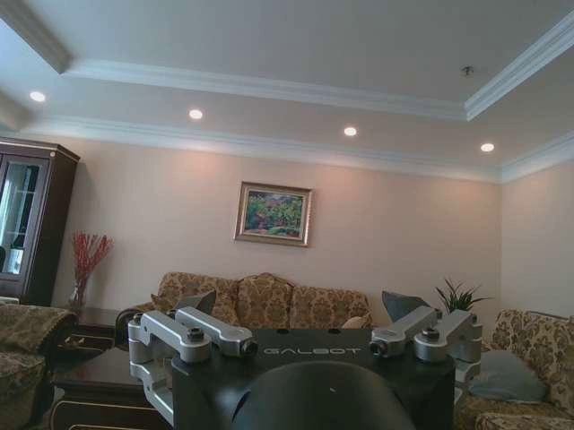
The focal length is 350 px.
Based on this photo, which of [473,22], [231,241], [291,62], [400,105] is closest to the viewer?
[473,22]

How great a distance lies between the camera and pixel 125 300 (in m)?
3.565

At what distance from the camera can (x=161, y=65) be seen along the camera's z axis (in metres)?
2.858

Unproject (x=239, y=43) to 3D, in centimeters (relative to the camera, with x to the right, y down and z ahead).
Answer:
(-30.1, -123.5, 246.9)

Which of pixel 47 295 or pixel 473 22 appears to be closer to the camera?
pixel 473 22

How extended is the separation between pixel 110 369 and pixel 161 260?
6.572ft

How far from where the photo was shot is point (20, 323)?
212.6cm

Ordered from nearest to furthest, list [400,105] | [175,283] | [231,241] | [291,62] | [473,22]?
[473,22] → [291,62] → [400,105] → [175,283] → [231,241]

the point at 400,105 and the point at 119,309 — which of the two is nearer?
the point at 400,105

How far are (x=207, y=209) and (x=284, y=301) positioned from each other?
1.278 metres

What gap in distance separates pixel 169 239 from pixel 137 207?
48.8cm

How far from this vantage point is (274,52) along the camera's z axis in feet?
8.325

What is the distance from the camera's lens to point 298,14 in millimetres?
2135

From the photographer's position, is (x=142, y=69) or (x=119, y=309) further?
(x=119, y=309)

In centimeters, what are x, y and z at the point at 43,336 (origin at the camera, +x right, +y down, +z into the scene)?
(-142.3, 70.7, 207.3)

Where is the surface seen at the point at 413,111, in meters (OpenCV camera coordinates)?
(1.120, -0.909, 2.982)

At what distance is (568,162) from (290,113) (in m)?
2.558

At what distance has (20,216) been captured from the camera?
3.301m

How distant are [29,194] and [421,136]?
3832 mm

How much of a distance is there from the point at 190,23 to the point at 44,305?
2971mm

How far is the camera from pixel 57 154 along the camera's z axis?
11.120ft

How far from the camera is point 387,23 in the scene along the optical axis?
214.0 centimetres

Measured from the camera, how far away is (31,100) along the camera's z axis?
11.452 ft
